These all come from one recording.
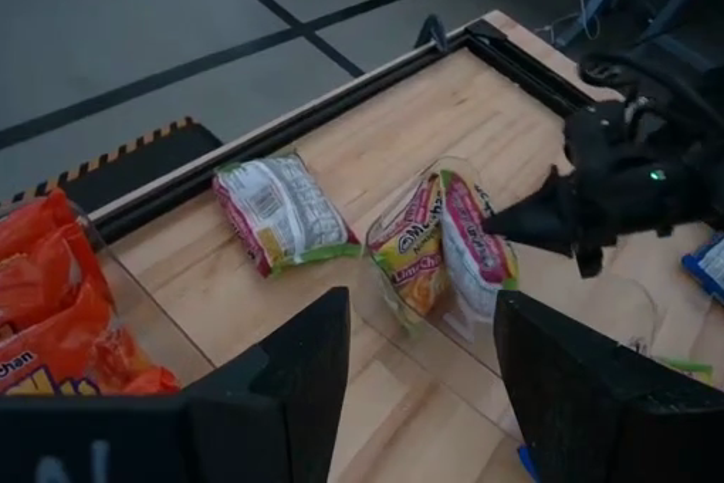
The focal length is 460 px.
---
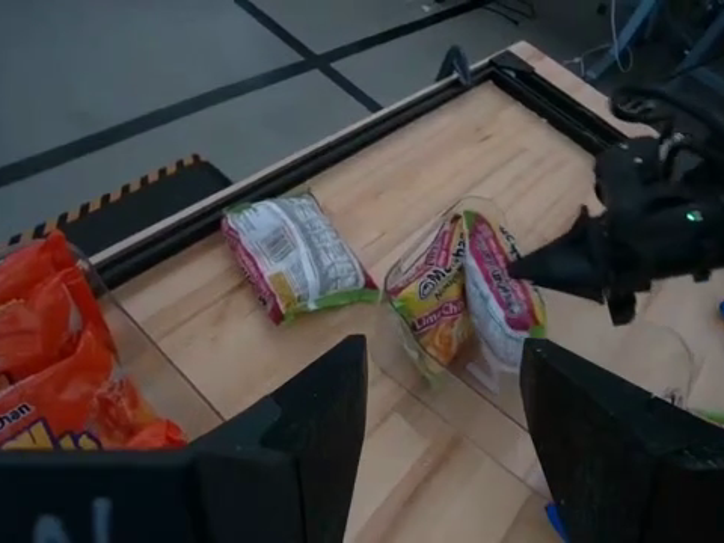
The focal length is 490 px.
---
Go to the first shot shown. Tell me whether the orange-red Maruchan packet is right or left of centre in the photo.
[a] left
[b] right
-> a
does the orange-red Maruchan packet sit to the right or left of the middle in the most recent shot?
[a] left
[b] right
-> a
